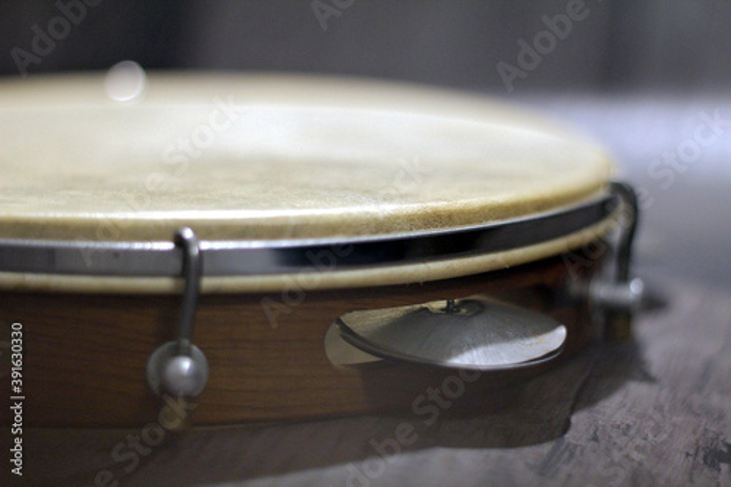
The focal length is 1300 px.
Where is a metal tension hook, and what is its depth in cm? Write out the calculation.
Position in the image: (182, 351)
Endpoints: (176, 397), (192, 230)
Apparent size = √((192 − 176)² + (397 − 230)²) = 168 px
True size ≈ 3.8 cm
Distance = focal length × true size ÷ apparent size = 1300 × 3.8 ÷ 168 = 29.4 cm
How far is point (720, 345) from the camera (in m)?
0.413
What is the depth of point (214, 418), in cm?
31.0
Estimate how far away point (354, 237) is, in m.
0.304
